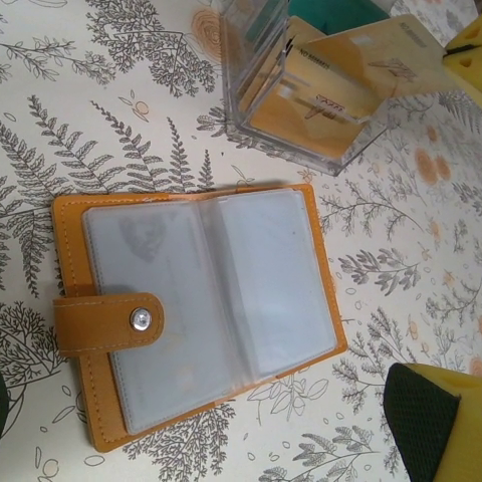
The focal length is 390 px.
the card holder at [225, 268] range from camera (centimeters): 19.6
the card holder at [225, 268] lateral displacement (centimeters; count right as positive): +1.7
